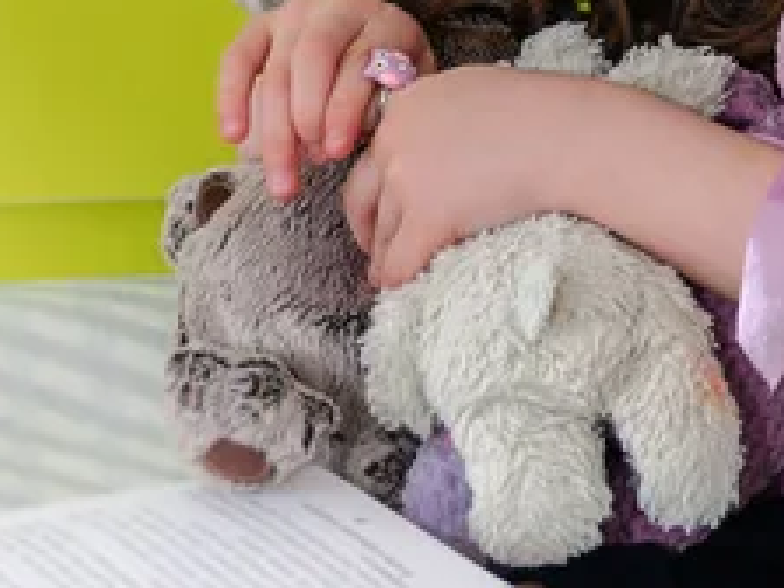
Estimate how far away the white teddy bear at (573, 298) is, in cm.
105.3
